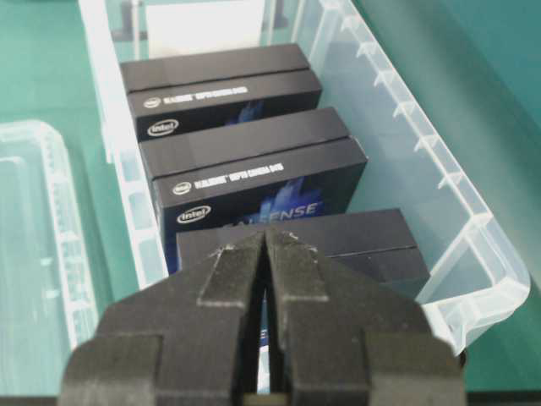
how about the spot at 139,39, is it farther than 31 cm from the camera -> yes
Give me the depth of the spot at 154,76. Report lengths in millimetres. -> 385 mm, roughly.
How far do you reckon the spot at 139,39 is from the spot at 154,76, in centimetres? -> Best guess: 4.3 cm.
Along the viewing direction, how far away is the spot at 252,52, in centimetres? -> That's 41.3 cm.
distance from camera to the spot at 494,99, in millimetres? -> Estimated at 496 mm.
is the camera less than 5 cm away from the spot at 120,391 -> no
